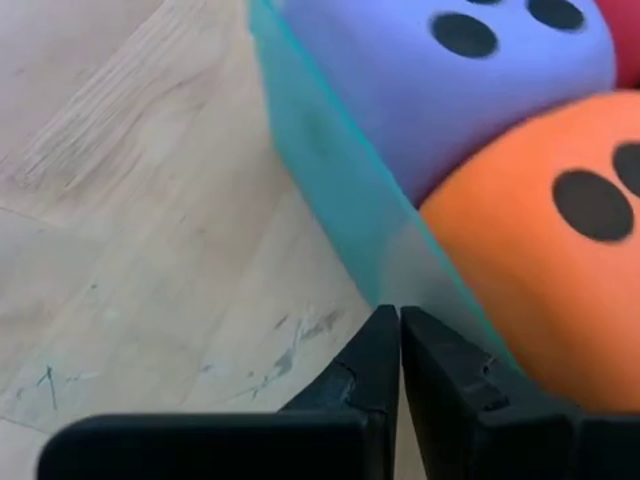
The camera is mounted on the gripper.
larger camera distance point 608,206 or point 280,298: point 280,298
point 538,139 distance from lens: 9cm
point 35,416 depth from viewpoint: 13cm
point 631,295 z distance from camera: 7cm
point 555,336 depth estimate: 8cm
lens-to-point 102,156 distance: 17cm
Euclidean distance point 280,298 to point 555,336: 9cm
